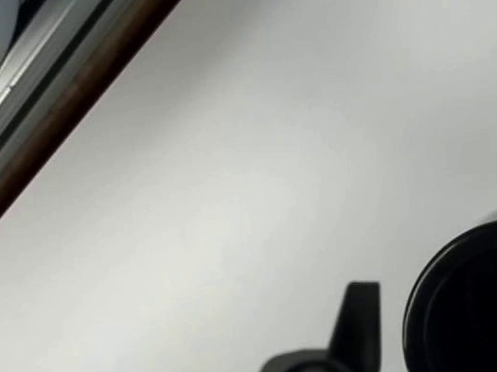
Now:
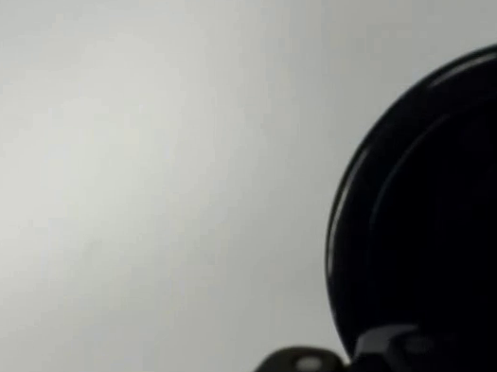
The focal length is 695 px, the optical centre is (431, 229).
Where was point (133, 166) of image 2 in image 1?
[313, 301]
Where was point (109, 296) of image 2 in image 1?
out of view
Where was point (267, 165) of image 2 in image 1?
[399, 297]
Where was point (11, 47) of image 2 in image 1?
[239, 232]
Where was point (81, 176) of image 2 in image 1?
[280, 309]
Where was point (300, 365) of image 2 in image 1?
on the gripper
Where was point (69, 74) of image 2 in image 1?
[274, 246]
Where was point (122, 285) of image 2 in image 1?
out of view
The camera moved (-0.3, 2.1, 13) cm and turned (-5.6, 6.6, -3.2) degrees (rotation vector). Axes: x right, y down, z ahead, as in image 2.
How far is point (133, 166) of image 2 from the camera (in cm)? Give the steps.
In image 1: (313, 301)
Lens distortion: small
Without the rotation = (313, 301) rotated by (5.6, -6.6, 3.2) degrees = (227, 225)
Parallax in x = 227 - 133 = 94 px
Pixels from centre = 227 - 431 = -204 px
Depth = (focal length × move right - pixels from centre × move ahead) / parallax = (695 × (-0.3) - (-204) × 13) / 94 = (-208.5 - (-2652)) / 94 = 2443.5 / 94 = 26.0 cm
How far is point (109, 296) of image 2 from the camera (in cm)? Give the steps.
In image 1: out of view, so can't triangulate
Estimated depth ≈ 26.9 cm
